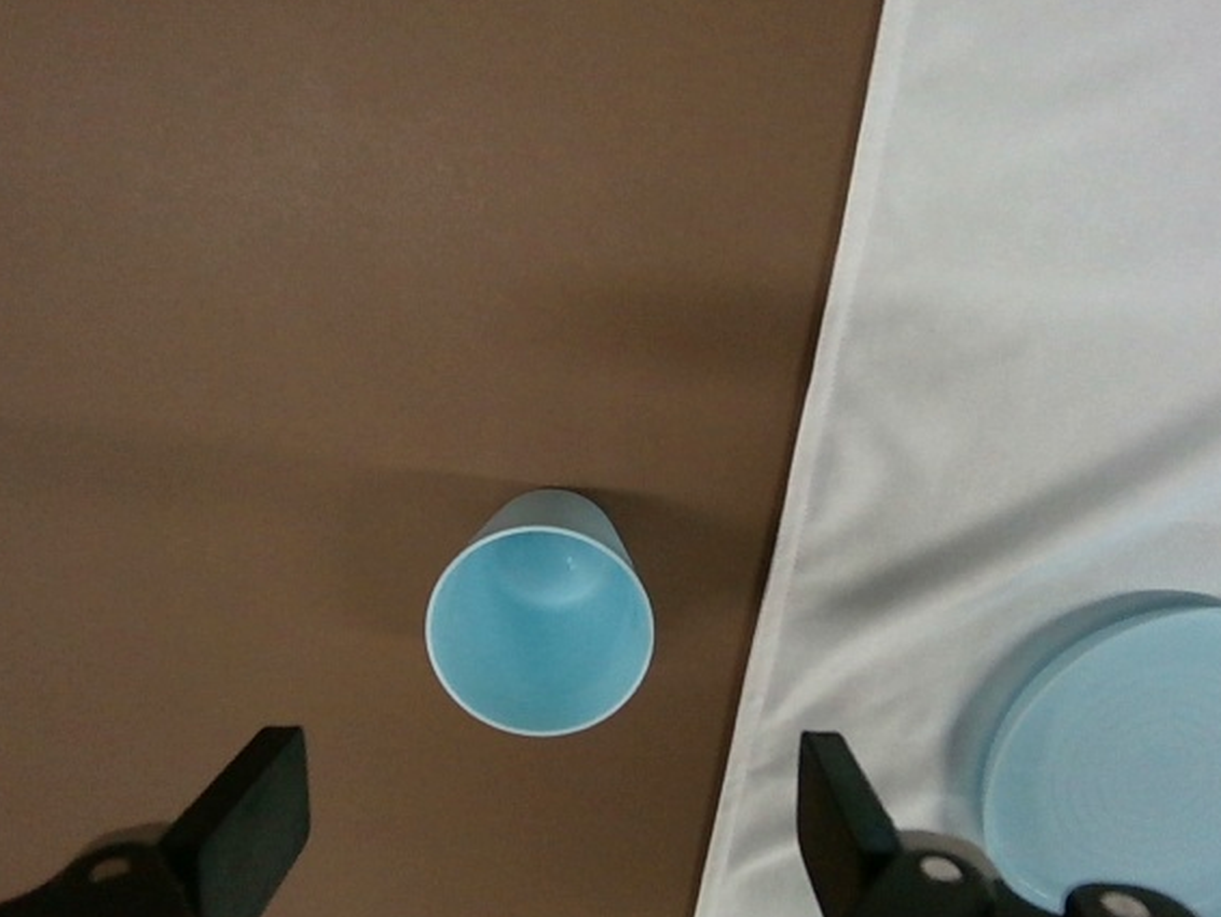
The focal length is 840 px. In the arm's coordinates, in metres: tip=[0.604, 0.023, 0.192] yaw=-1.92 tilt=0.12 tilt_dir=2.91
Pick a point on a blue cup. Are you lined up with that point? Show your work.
Blue cup: pixel (538, 620)
Going straight down, the gripper lands at: (573, 513)
Offset right in the picture ≈ -0.016 m
Offset up in the picture ≈ -0.046 m
Picture right, in the arm's axes = (cos(yaw), sin(yaw)) = (cos(-1.92), sin(-1.92)) = (-0.342, -0.940)
Picture up, in the arm's axes = (-sin(yaw), cos(yaw)) = (0.940, -0.342)
Move = offset right × picture right + offset up × picture up = -0.016 × (-0.342, -0.940) + (-0.046) × (0.940, -0.342) = (-0.038, 0.031) m
Target = tip + move = (0.604, 0.023) + (-0.038, 0.031) = (0.566, 0.054) m
Length of the move = √((-0.038)² + 0.031²) = 0.049 m
Lined up (within 0.02 m)? 0.049 ≥ 0.02, so no
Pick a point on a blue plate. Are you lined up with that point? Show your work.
Blue plate: pixel (1137, 764)
Going straight down, the gripper lands at: (573, 513)
Offset right in the picture ≈ 0.260 m
Offset up in the picture ≈ -0.127 m
Picture right, in the arm's axes = (cos(yaw), sin(yaw)) = (cos(-1.92), sin(-1.92)) = (-0.342, -0.940)
Picture up, in the arm's axes = (-sin(yaw), cos(yaw)) = (0.940, -0.342)
Move = offset right × picture right + offset up × picture up = 0.260 × (-0.342, -0.940) + (-0.127) × (0.940, -0.342) = (-0.208, -0.201) m
Target = tip + move = (0.604, 0.023) + (-0.208, -0.201) = (0.396, -0.178) m
Length of the move = √((-0.208)² + (-0.201)²) = 0.289 m
Lined up (within 0.02 m)? 0.289 ≥ 0.02, so no
